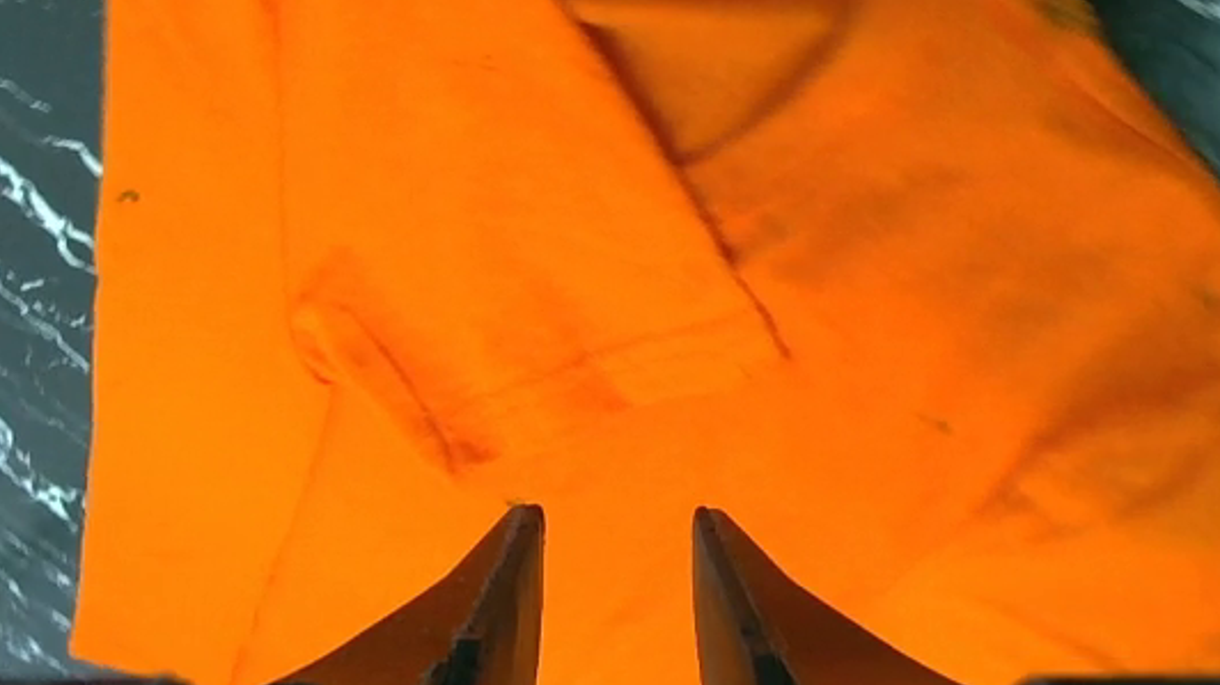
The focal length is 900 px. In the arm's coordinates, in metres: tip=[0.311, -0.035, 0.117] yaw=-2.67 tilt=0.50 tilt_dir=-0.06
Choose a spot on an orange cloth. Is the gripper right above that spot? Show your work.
Orange cloth: pixel (874, 278)
Spot straight below the gripper: (792, 270)
Offset right in the image ≈ 0.020 m
Offset up in the image ≈ 0.001 m
Image right, in the arm's axes = (cos(yaw), sin(yaw)) = (cos(-2.67), sin(-2.67)) = (-0.891, -0.454)
Image up, in the arm's axes = (-sin(yaw), cos(yaw)) = (0.454, -0.891)
Move = offset right * image right + offset up * image up = 0.020 * (-0.891, -0.454) + 0.001 * (0.454, -0.891) = (-0.017, -0.010) m
New position = tip + move = (0.311, -0.035) + (-0.017, -0.010) = (0.294, -0.045) m
Distance to move = sqrt((-0.017)^2 + (-0.010)^2) = 0.01972 m
Lined up (within 0.02 m)? 0.01972 < 0.02, so yes
